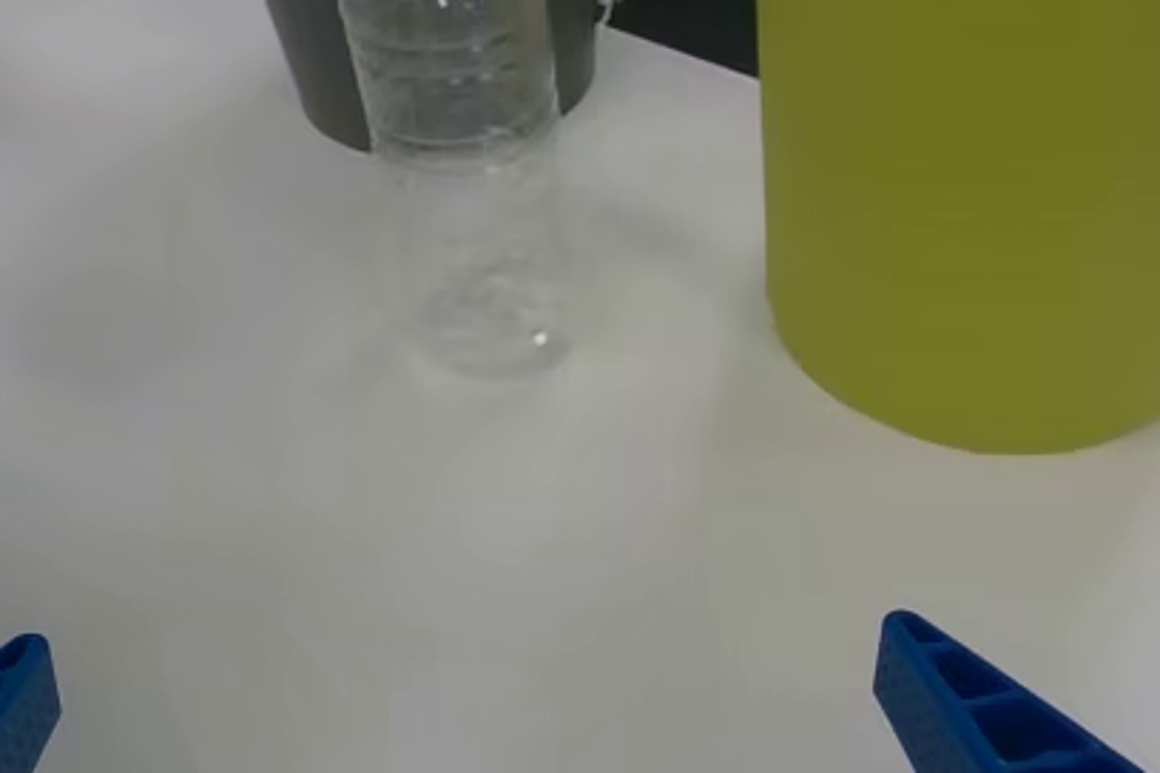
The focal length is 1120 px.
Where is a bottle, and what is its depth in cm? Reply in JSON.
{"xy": [442, 12], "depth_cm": 32.8}
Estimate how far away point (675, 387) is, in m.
0.421
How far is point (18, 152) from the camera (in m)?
0.591
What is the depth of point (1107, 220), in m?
0.298
